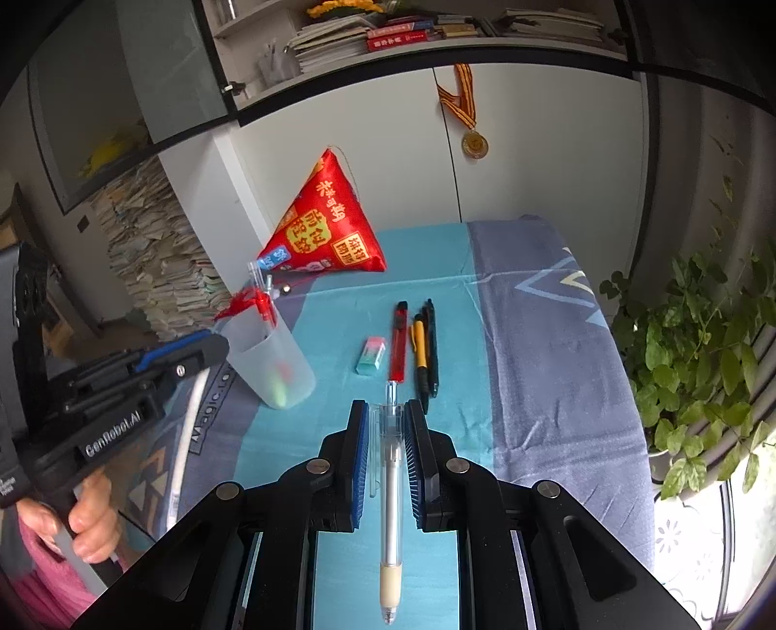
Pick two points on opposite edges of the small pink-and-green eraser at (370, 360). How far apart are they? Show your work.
Physical size ≈ 4.8 cm
Endpoints: (364, 375), (380, 336)
Apparent size = √((380 − 364)² + (375 − 336)²) = 42 px
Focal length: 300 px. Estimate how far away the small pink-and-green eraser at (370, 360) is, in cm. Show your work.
Depth = focal length × physical size ÷ apparent size = 300 × 4.8 ÷ 42 = 34.3 cm
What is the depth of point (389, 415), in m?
0.122
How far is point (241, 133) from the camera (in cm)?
58.6
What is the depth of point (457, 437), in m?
0.240
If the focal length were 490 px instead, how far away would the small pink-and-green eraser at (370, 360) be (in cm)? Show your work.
Depth = focal length × physical size ÷ apparent size = 490 × 4.8 ÷ 42 = 56.0 cm
